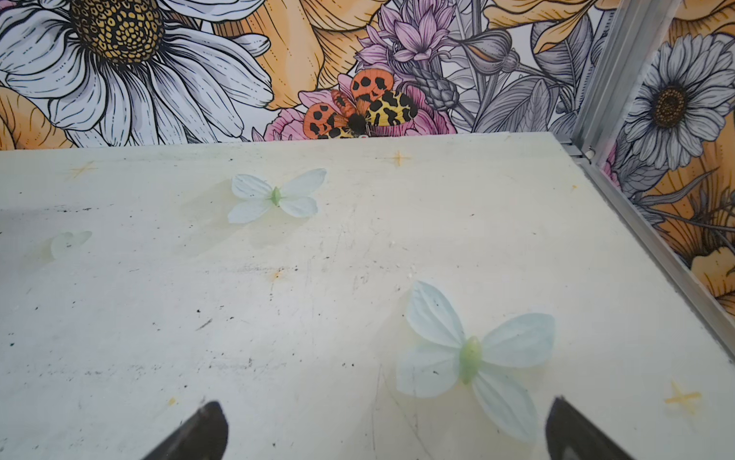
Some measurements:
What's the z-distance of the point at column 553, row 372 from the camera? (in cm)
19.4 cm

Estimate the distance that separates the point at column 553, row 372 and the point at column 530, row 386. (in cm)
1.9 cm

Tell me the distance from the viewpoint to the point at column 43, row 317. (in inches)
10.1 in

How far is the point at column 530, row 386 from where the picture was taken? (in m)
0.189 m

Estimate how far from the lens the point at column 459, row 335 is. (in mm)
216 mm

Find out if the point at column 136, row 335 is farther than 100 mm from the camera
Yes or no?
Yes

